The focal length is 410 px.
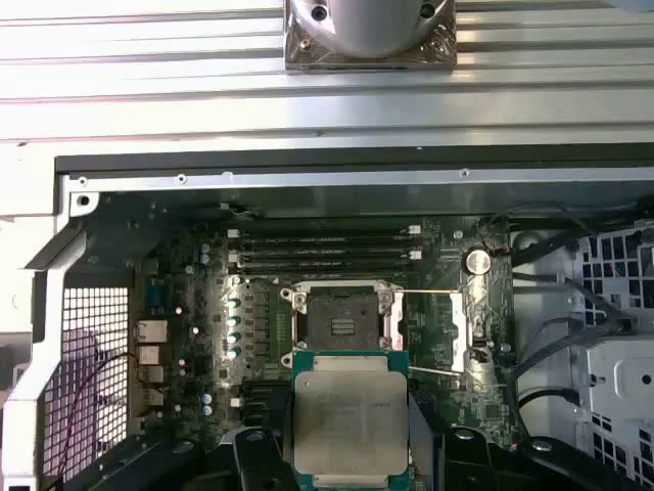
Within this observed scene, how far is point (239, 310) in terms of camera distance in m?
0.340

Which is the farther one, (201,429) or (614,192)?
(201,429)

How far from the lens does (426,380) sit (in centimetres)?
33.4

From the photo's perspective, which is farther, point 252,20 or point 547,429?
point 252,20

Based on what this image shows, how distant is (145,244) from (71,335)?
76 millimetres

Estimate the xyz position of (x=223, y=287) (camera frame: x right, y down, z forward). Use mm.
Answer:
(-85, 32, 343)

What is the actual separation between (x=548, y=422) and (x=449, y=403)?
9.1 centimetres

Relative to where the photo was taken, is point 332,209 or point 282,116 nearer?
point 332,209

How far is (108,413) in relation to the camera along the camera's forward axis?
277mm

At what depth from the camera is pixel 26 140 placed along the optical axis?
0.375m

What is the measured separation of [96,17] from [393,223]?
0.343 meters

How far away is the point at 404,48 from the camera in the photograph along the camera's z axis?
1.184 ft

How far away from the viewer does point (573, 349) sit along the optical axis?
34.6cm

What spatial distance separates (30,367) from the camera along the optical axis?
204 millimetres

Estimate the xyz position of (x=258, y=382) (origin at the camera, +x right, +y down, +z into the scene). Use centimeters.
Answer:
(-5.5, 10.9, 33.3)

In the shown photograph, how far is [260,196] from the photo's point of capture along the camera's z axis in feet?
0.945

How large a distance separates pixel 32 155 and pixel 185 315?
0.175 metres
